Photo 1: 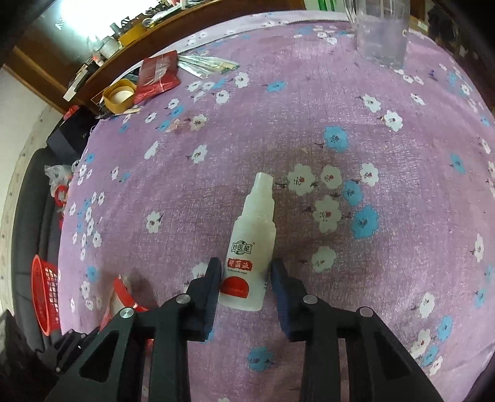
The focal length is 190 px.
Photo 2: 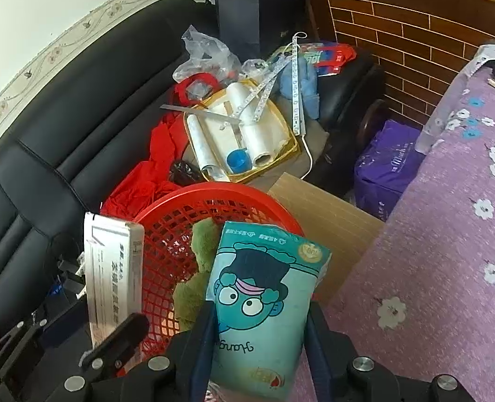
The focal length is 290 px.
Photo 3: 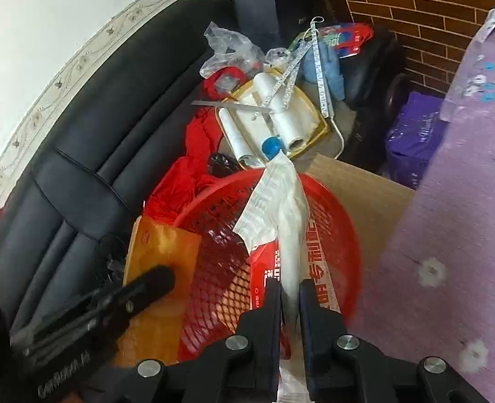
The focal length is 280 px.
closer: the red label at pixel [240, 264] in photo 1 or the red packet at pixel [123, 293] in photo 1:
red label
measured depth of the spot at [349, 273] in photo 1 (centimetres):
11
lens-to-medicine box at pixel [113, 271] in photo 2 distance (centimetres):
16
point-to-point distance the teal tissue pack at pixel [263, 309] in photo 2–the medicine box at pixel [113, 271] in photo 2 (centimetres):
11
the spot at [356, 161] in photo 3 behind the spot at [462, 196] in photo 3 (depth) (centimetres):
53
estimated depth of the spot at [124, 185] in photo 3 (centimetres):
93
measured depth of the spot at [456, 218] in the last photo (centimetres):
19
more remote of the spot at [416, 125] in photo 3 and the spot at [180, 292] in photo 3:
spot at [416, 125] in photo 3
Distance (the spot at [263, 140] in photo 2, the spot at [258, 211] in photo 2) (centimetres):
46
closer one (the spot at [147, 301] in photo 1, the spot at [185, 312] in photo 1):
spot at [185, 312] in photo 1
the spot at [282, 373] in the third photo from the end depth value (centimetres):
10
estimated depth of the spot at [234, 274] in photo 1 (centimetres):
10
